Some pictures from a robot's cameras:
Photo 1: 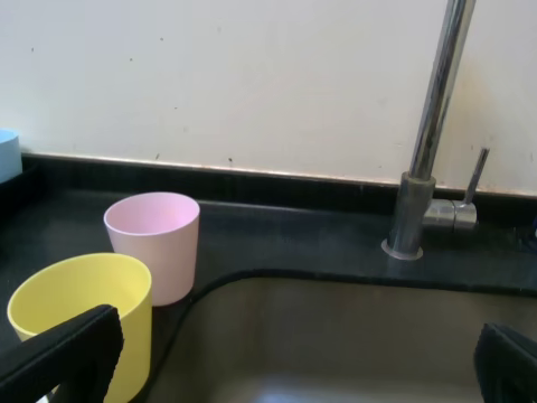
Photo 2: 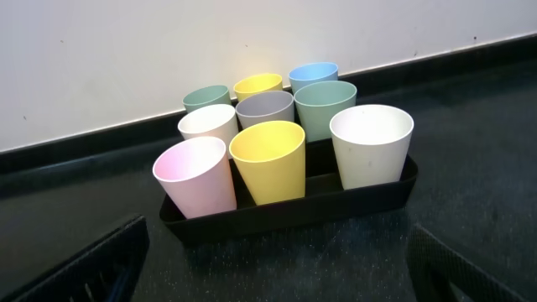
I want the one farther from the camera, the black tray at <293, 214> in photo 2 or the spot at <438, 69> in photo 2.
the spot at <438, 69> in photo 2

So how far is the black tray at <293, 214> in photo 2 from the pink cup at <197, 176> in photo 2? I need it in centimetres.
about 10.2 centimeters

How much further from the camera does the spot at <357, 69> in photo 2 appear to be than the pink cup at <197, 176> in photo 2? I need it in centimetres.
about 26.1 centimeters

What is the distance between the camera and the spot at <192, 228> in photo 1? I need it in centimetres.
about 31.0 centimeters

